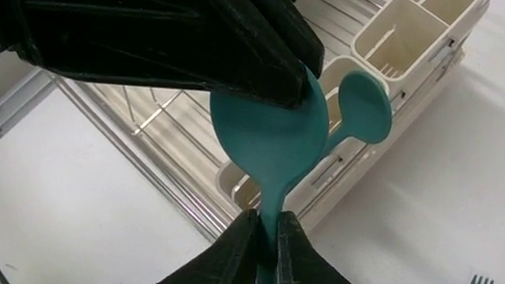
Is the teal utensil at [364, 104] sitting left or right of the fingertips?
right
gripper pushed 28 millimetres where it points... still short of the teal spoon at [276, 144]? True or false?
false
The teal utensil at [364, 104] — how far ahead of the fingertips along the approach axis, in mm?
102
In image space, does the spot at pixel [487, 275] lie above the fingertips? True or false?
false
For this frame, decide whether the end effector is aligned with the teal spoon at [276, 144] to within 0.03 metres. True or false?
true
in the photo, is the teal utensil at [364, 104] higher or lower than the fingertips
higher
